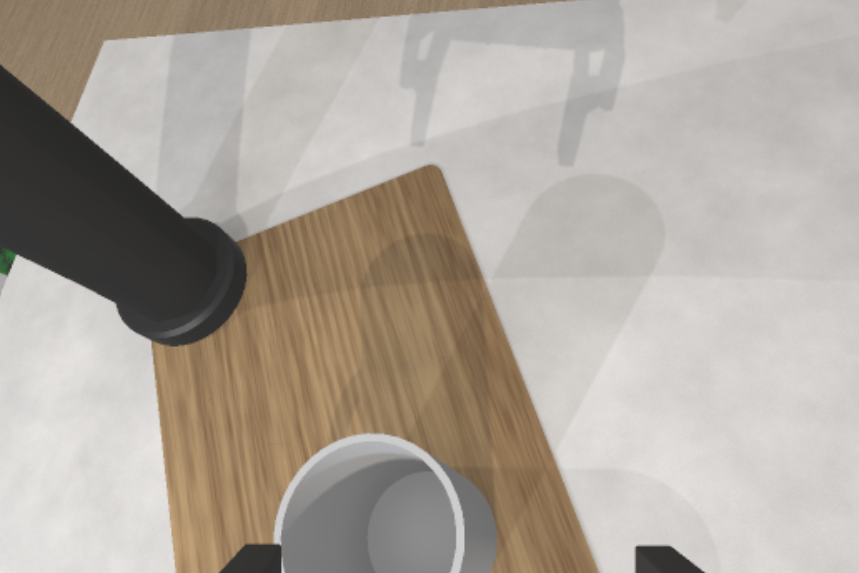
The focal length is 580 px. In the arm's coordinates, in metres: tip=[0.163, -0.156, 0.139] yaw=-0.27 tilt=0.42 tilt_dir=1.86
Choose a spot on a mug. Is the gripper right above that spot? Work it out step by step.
Mug: at (375, 545)
Going straight down, the gripper lands at: (516, 553)
Error right in the picture ≈ -0.075 m
Error up in the picture ≈ 0.004 m
Picture right, in the arm's axes = (cos(yaw), sin(yaw)) = (cos(-0.27), sin(-0.27)) = (0.964, -0.267)
Picture up, in the arm's axes = (-sin(yaw), cos(yaw)) = (0.267, 0.964)
Move = error right · picture right + error up · picture up = -0.075 · (0.964, -0.267) + 0.004 · (0.267, 0.964) = (-0.071, 0.024) m
Target = tip + move = (0.163, -0.156) + (-0.071, 0.024) = (0.092, -0.132) m
Distance to move = √((-0.071)² + 0.024²) = 0.075 m
Lined up (within 0.02 m)? 0.075 ≥ 0.02, so no
